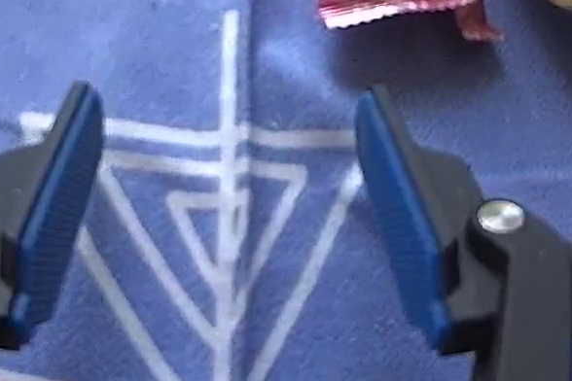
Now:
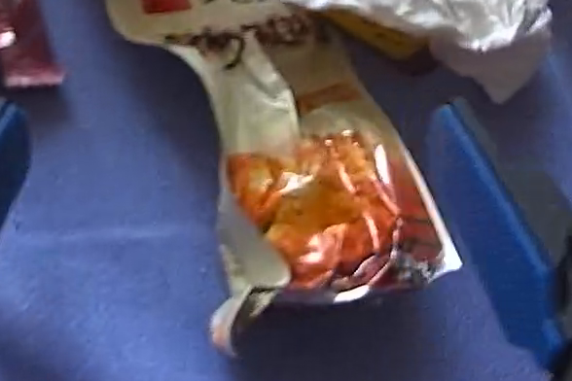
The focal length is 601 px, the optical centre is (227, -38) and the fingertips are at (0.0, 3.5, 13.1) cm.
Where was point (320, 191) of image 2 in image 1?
out of view
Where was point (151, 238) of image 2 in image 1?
[568, 180]
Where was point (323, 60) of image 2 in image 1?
out of view
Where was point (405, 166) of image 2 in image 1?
out of view
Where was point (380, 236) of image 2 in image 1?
out of view
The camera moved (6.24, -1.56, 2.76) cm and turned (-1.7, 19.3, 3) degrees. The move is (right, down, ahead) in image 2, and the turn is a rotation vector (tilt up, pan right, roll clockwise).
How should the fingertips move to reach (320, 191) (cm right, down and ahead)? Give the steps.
In image 1: out of view, so can't triangulate
Estimated depth: about 13.1 cm
Right of the camera: about 2.2 cm
Down from the camera: about 5.3 cm
From the fingertips = (right, down, depth) - fingertips = (2.2, 5.3, 13.1) - (0.0, 3.5, 13.1) = (2.2, 1.8, 0.0) cm
Is that point where the fingertips would close? maybe
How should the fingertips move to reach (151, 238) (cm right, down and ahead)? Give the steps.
In image 1: (568, 180)
Lens distortion: too large to triangulate
Estimated depth: about 13.1 cm
Right of the camera: about -1.8 cm
Down from the camera: about 6.6 cm
From the fingertips = (right, down, depth) - fingertips = (-1.8, 6.6, 13.1) - (0.0, 3.5, 13.1) = (-1.8, 3.1, 0.0) cm
Is that point where the fingertips would close? no
